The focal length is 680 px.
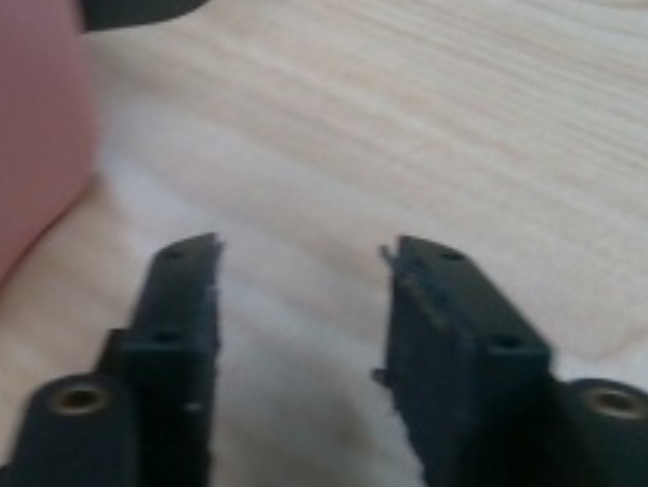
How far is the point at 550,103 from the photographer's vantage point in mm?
163

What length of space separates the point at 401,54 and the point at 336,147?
33mm

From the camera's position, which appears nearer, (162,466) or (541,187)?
(162,466)

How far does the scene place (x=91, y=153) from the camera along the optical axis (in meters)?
0.13

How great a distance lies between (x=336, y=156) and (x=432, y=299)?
0.07m

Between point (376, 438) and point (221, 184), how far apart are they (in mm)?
59

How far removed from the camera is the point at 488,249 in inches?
5.57

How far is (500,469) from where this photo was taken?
7.7 cm

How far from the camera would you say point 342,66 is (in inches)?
6.32

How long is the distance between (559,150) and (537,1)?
1.85 inches

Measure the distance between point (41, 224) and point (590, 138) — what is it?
12.0 centimetres

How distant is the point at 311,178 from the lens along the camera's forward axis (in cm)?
14.4

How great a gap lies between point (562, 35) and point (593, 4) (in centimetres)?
1.6

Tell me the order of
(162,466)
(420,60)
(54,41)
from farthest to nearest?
(420,60) > (54,41) > (162,466)

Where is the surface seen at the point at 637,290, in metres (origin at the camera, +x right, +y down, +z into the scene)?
(0.061, 0.009, 0.142)

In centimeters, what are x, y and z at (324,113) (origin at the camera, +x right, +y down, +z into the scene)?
(-0.1, -2.9, 15.3)

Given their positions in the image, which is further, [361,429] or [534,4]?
[534,4]

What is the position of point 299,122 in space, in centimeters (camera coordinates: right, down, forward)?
(-0.6, -2.7, 15.0)

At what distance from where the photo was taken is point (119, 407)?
0.07 m

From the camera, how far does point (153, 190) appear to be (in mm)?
137

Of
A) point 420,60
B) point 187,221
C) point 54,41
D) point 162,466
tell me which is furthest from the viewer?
point 420,60

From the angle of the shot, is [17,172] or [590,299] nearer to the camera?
[17,172]

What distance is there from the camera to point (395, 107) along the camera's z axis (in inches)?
6.17
